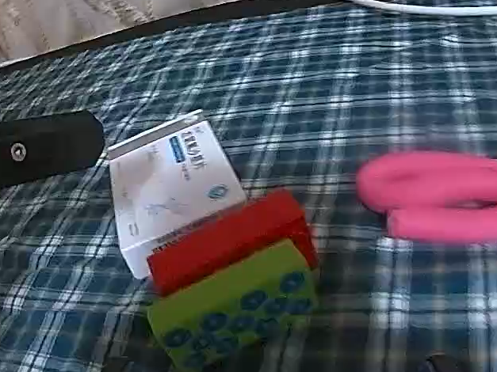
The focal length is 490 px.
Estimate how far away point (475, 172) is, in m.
0.201
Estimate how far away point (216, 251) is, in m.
0.184
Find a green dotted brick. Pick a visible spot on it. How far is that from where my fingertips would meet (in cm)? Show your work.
Where the fingertips would meet: pixel (286, 370), depth ≈ 12.9 cm
Green dotted brick: pixel (255, 297), depth ≈ 17.4 cm
Forward = object depth − fingertip depth = 17.4 − 12.9 = 4.5 cm
Right of the fingertips ≈ -1.1 cm
Down from the fingertips ≈ -1.4 cm
Total distance = √(forward² + right² + down²) = √(4.5² + (-1.1)² + (-1.4)²) = 4.8 cm
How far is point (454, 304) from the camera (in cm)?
18.1
